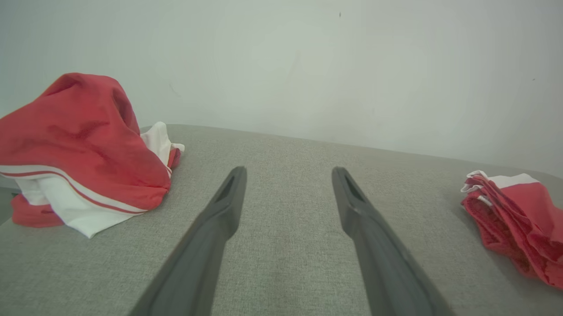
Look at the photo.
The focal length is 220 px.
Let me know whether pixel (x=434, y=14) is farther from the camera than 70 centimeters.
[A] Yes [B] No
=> B
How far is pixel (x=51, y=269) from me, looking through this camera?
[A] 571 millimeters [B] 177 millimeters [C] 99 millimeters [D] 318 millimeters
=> B
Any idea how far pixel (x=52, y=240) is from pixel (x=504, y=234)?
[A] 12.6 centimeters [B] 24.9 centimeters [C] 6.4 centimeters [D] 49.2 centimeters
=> D
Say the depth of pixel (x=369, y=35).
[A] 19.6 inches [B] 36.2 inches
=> A
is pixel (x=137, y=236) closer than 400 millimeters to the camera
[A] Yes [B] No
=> A
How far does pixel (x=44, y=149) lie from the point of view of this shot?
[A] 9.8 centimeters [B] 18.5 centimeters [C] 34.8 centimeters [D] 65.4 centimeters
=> B
